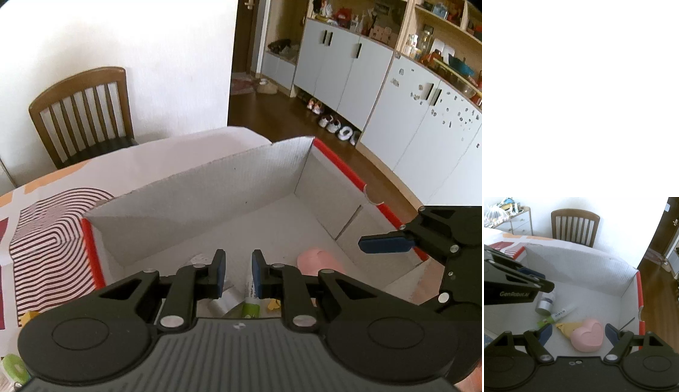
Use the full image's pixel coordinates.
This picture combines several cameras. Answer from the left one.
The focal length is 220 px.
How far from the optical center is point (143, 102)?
0.934 m

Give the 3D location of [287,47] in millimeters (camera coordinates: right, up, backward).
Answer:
(571, 1793, -2173)

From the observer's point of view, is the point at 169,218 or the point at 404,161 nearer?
the point at 169,218

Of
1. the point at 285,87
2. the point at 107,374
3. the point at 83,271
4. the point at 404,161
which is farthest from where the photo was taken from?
the point at 285,87

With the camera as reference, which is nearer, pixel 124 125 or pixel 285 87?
pixel 124 125

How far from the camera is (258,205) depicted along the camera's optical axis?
317mm

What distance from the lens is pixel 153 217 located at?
22.0 cm

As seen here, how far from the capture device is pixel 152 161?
0.371 meters

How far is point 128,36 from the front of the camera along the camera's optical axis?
0.663 m

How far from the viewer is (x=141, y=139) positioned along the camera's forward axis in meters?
1.065

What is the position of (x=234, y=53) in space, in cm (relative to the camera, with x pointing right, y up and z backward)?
(-5.6, 184.1, -239.2)

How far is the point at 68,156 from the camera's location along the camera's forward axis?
2.699ft

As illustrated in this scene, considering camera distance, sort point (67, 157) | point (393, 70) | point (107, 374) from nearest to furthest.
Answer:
point (107, 374), point (67, 157), point (393, 70)

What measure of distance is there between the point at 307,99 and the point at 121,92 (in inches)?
79.11

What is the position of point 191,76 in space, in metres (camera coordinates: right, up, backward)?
(-0.227, 0.598, -0.959)

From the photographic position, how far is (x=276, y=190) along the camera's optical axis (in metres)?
0.315

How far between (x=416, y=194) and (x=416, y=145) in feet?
1.284

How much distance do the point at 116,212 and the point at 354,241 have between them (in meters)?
0.280

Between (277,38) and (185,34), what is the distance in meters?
2.119

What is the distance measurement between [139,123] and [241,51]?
2149mm

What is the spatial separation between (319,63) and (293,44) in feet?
2.411

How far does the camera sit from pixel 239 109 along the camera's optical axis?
2.063m

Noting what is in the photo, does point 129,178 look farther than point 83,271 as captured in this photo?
Yes
